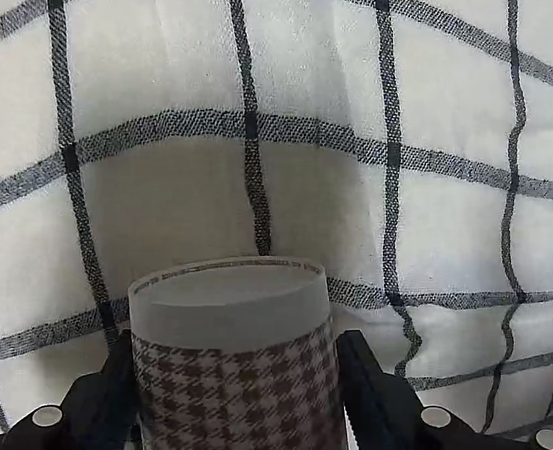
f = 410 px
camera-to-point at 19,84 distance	10 centimetres
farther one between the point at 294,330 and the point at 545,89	the point at 545,89
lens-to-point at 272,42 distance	11 centimetres
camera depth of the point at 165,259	12 centimetres
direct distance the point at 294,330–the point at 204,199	5 centimetres
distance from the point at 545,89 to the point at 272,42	12 centimetres
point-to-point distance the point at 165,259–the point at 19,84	7 centimetres
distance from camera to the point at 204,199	12 centimetres
